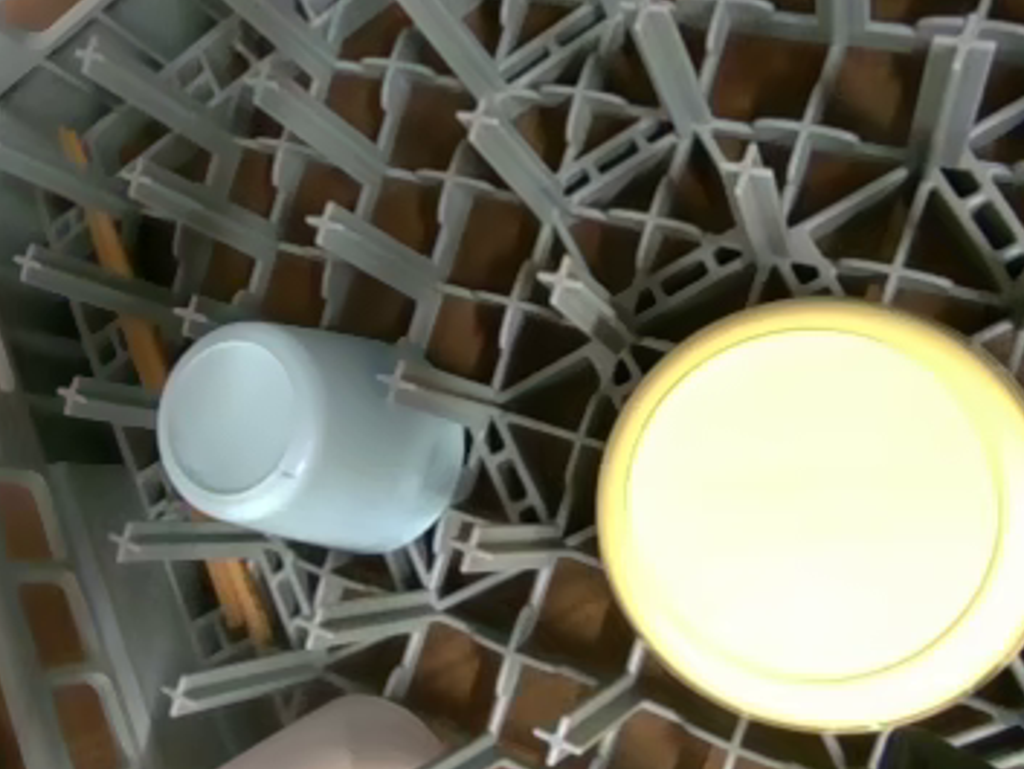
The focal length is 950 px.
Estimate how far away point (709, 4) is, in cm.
31.8
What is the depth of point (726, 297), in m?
0.31
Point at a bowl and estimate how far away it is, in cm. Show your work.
Location: (836, 512)
Opposite edges: (763, 720), (900, 310)
Span in the image = √((900 - 763)² + (720 - 310)²) = 432 px
Actual span ≈ 10.1 cm
Distance from the camera = focal length · actual span / span in the image = 950 · 10.1 / 432 = 22.2 cm
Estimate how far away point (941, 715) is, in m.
0.27
